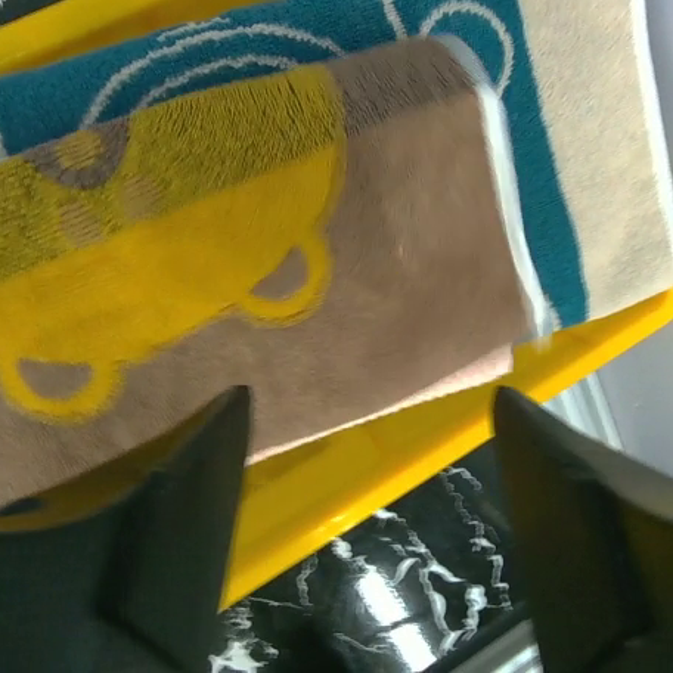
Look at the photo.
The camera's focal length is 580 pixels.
What's the straight-line gap from fingertip to the towel seen at <557, 31>?
=> roughly 18.6 centimeters
